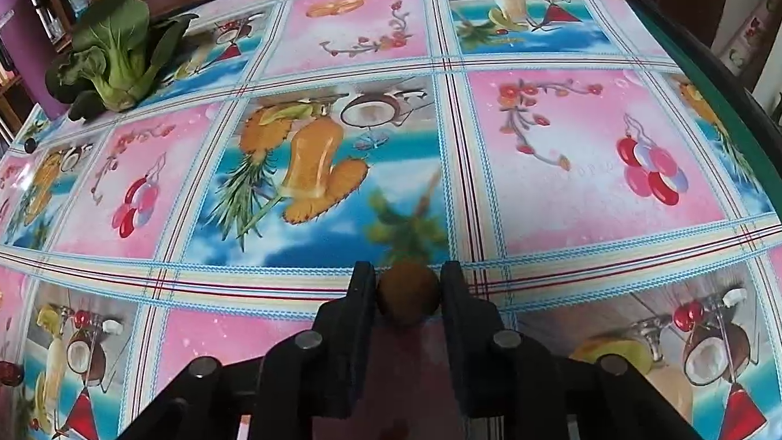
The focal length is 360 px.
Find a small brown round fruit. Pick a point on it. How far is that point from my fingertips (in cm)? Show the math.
Where the fingertips would meet: pixel (410, 278), depth ≈ 12.9 cm
Small brown round fruit: pixel (409, 288), depth ≈ 10.8 cm
Ahead = object depth − fingertip depth = 10.8 − 12.9 = -2.1 cm
Right of the fingertips ≈ 0.0 cm
Down from the fingertips ≈ -0.3 cm
Straight-line distance = √(ahead² + right² + down²) = √((-2.1)² + 0.0² + (-0.3)²) = 2.1 cm
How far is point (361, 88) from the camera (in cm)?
21.2
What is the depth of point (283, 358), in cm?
6.6
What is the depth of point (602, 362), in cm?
6.2
